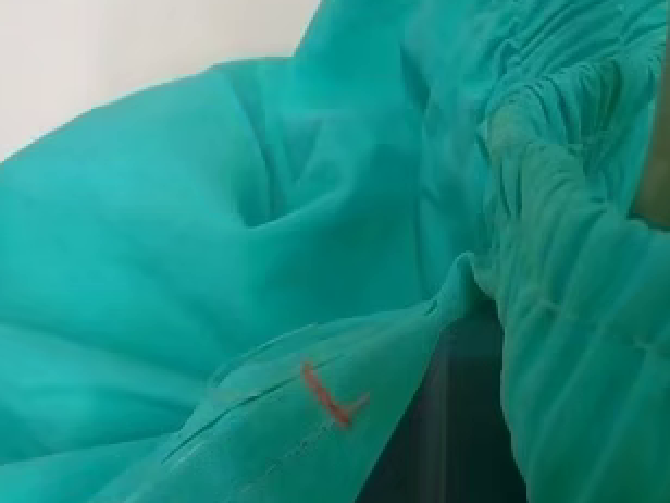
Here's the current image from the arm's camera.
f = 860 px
Next: pixel (412, 434) or pixel (355, 142), which is closer to the camera?
pixel (412, 434)
What distance is pixel (597, 86) from the camera at (centimetres)? Round it.
9
At what distance from the camera does pixel (183, 142) appear (centimetres)? Round it.
18
